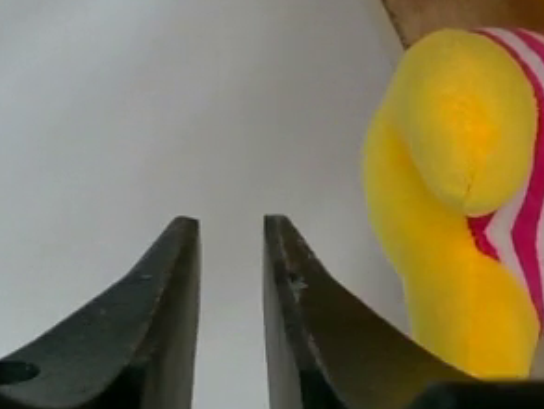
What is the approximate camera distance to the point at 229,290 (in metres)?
0.438

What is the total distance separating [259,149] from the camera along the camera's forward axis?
46.7cm

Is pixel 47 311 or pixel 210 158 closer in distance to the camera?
pixel 47 311

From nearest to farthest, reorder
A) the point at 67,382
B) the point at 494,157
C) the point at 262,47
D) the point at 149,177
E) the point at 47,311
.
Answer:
1. the point at 67,382
2. the point at 494,157
3. the point at 47,311
4. the point at 149,177
5. the point at 262,47

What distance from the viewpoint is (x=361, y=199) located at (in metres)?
0.470

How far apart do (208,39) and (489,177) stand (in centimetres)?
34.9

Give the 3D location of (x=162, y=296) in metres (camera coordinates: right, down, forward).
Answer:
(-0.015, 0.012, 0.100)

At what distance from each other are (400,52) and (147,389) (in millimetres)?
214

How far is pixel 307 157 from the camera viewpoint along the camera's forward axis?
472mm

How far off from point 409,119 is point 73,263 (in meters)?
0.296

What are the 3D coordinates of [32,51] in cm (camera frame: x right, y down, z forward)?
(-15.5, -9.9, 45.8)

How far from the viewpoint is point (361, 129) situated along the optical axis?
485 mm

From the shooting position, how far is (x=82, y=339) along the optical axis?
0.086 m

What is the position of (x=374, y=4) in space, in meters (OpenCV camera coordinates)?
(0.039, -0.076, 0.271)

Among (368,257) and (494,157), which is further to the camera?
(368,257)

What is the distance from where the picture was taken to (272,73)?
0.485m

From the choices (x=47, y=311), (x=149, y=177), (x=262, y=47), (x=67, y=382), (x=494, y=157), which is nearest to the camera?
(x=67, y=382)

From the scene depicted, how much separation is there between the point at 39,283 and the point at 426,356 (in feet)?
1.205

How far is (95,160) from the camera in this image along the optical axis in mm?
445

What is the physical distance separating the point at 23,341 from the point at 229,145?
6.62 inches

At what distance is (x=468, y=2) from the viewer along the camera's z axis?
0.270 m

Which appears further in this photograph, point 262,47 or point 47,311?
point 262,47

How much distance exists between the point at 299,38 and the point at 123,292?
417 millimetres
